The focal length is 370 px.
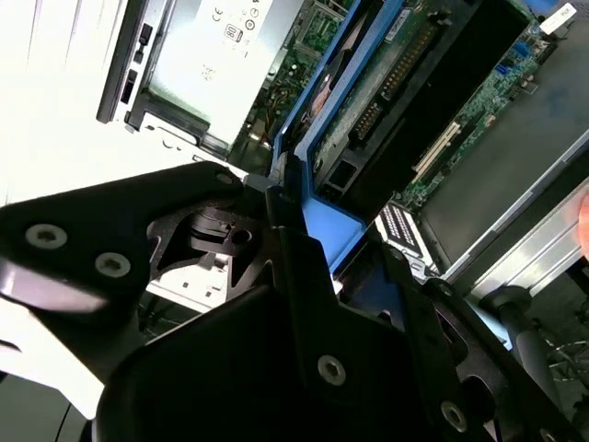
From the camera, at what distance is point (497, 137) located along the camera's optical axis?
39.9 cm

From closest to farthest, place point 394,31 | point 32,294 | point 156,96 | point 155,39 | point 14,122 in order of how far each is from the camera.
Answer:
point 32,294 → point 394,31 → point 155,39 → point 156,96 → point 14,122

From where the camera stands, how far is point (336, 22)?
0.371 meters

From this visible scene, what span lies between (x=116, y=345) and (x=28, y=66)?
0.489 metres

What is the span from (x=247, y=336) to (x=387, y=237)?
12.67 inches

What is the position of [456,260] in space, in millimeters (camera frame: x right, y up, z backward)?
(154, -39, -342)

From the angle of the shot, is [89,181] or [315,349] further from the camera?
[89,181]

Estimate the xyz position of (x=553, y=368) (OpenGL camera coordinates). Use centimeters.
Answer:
(119.8, -68.9, -165.8)

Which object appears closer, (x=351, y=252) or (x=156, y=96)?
(x=351, y=252)

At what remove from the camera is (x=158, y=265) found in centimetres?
9.7

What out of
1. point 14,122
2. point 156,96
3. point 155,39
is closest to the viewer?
point 155,39

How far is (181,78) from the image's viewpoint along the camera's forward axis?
27.2 centimetres

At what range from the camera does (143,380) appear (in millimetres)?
57

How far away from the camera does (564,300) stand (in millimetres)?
1553

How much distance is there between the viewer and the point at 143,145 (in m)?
0.288

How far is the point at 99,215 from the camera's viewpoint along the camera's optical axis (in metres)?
0.076

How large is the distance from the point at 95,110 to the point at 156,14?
3.35 inches

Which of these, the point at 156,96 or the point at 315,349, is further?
the point at 156,96

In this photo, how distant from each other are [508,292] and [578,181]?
329 millimetres

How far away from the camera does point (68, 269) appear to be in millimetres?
63

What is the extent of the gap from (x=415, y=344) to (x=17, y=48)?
0.520 m

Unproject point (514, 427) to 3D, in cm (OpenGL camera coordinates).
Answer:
(5.2, -4.9, -8.5)

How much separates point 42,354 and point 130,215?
3.1cm
